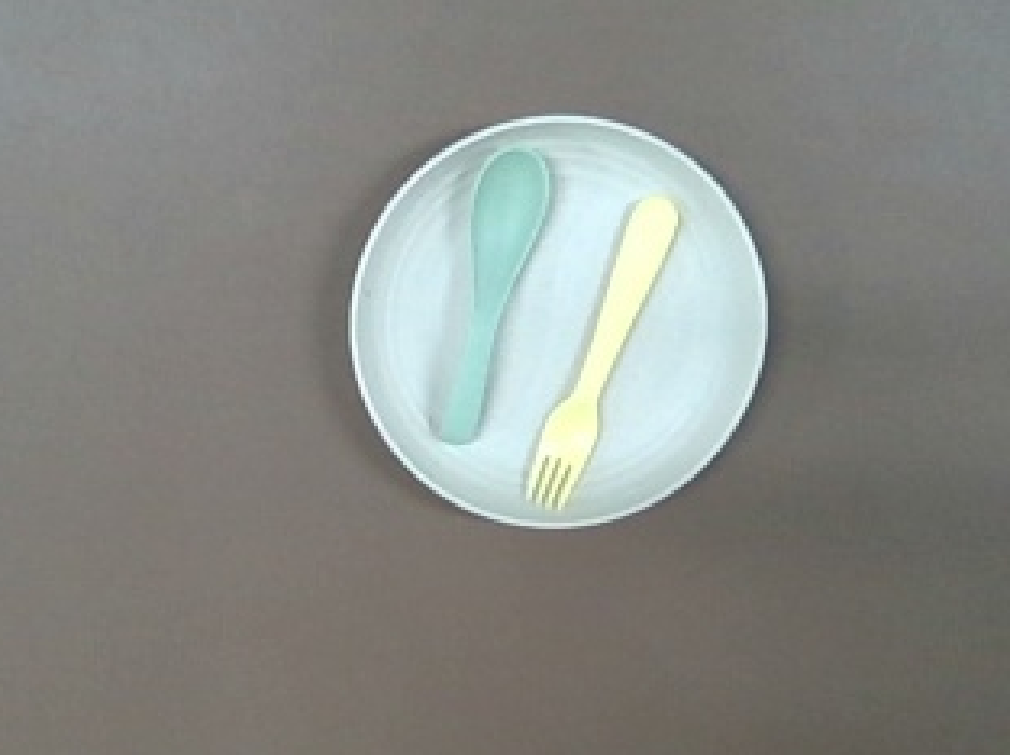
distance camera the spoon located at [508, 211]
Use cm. 59.9 centimeters
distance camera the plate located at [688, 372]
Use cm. 62.1 centimeters
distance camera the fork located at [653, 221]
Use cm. 60.3 centimeters
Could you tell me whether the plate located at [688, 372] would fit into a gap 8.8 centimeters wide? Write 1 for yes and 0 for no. 0
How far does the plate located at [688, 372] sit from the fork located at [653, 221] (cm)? 7.8 centimeters
